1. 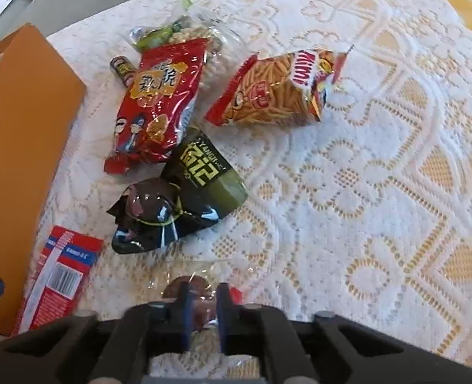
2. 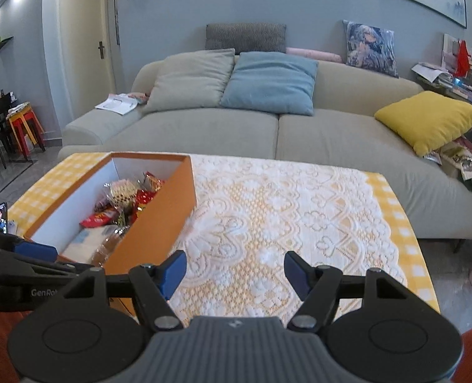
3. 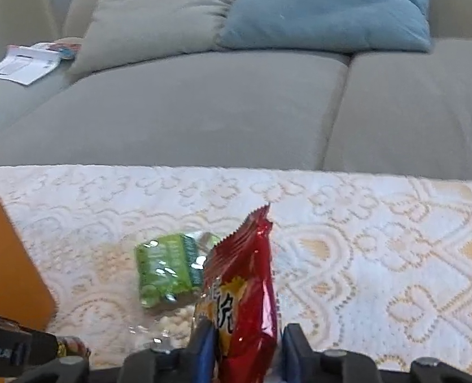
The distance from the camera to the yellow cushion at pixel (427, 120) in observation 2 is 71.0 cm.
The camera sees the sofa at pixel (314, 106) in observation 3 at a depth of 61.9 cm.
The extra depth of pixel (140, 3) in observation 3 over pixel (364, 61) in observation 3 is 26.3 cm.
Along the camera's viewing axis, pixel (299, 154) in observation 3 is 52.5 cm out.
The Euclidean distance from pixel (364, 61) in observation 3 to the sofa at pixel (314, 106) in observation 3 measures 19.0 cm.
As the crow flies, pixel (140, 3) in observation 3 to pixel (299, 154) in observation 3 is 71.0 cm.
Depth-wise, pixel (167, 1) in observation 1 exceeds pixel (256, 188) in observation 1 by 18.9 cm.
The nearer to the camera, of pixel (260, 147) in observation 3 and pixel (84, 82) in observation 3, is pixel (260, 147) in observation 3.
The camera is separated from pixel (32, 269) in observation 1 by 25.8 cm.
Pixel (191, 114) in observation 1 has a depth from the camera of 25.2 cm.
